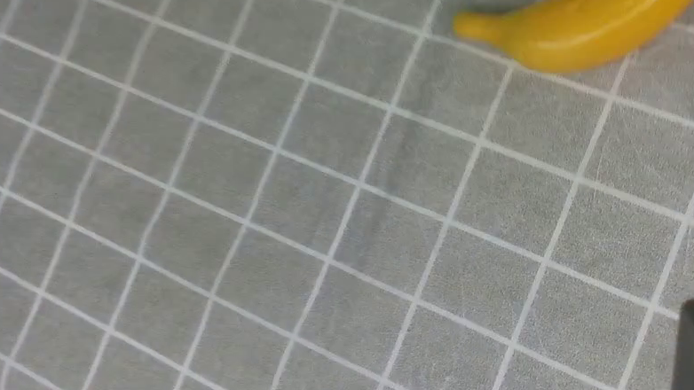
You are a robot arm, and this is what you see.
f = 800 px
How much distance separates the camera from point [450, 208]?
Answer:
370 millimeters
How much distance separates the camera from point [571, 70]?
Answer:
347 millimeters
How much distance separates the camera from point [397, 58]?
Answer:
392 millimeters
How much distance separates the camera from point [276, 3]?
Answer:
425 millimeters
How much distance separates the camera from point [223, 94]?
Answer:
429 millimeters
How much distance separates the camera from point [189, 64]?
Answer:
441 millimeters
